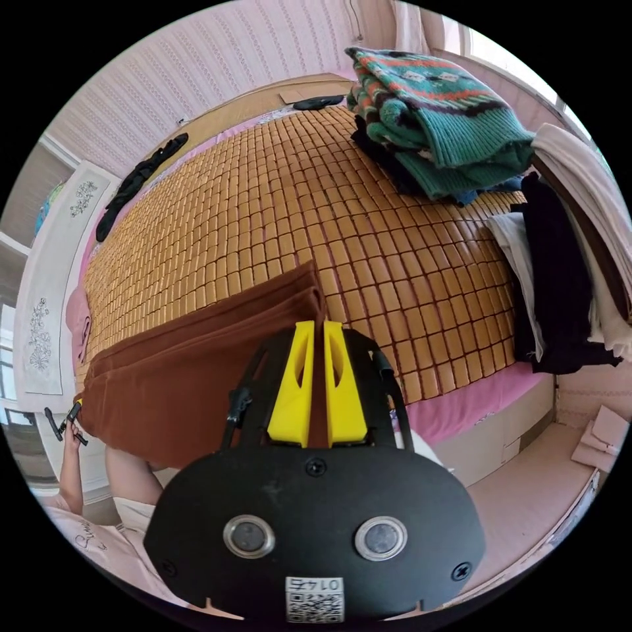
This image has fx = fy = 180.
How far would I have to move to get from the spot at pixel 184,236 to the spot at pixel 255,193 in a straight line in cm? A rough figure will do. Return JSON.
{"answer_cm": 22}
How far would I have to move to get from the spot at pixel 203,193 to the spot at pixel 255,246 in a straight line in cm? A rough figure will do. Return JSON.
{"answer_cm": 32}
How far would I have to move to get from the spot at pixel 321,249 to the spot at pixel 253,211 in a straight line in cm? A rough figure will do. Return JSON.
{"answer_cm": 19}
is the spot at pixel 372,310 nearer to camera compared to the spot at pixel 255,246
Return JSON.
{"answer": true}
What's the distance from my viewpoint to the spot at pixel 184,236 in cm? A rough figure will do. Return JSON.
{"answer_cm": 38}
